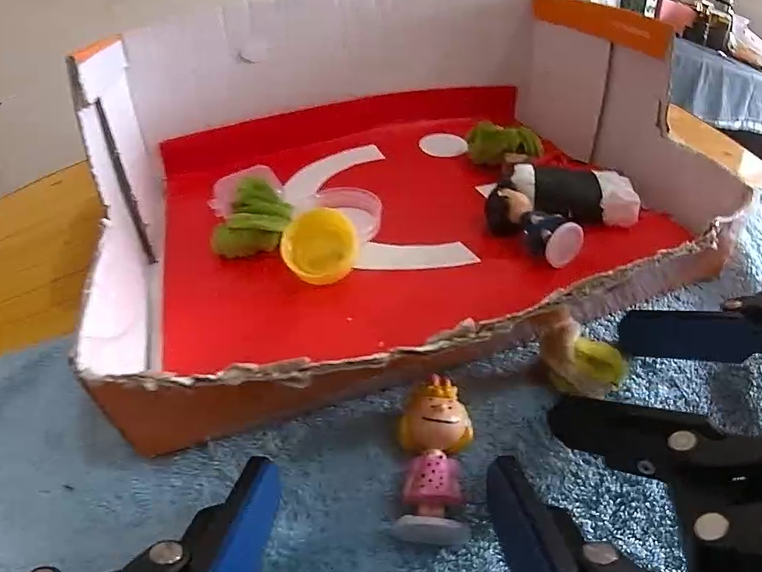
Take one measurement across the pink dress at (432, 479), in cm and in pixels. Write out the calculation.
Physical size ≈ 1.5 cm
Edge pixels: (406, 479), (460, 479)
Size in pixels = 460 − 406 = 54 px
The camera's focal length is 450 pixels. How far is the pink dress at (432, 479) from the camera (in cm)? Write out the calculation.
Depth = focal length × physical size ÷ size in pixels = 450 × 1.5 ÷ 54 = 12.5 cm
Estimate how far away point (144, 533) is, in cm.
11.7
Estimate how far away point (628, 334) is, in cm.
15.5
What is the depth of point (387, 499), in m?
0.127
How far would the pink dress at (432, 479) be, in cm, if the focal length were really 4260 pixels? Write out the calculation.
Depth = focal length × physical size ÷ size in pixels = 4260 × 1.5 ÷ 54 = 118.3 cm
